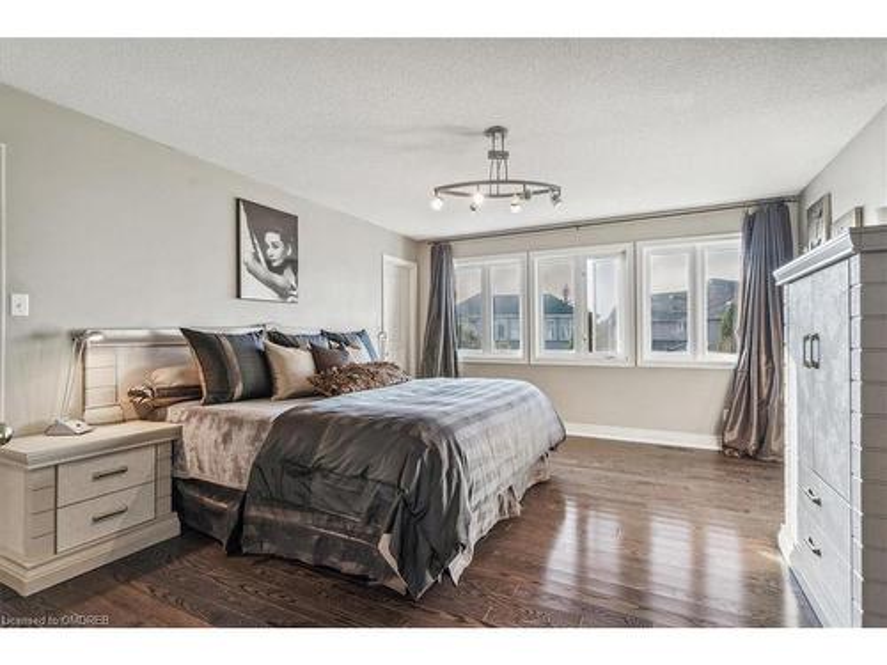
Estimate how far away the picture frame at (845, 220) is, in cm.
287.5
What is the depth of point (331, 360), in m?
3.24
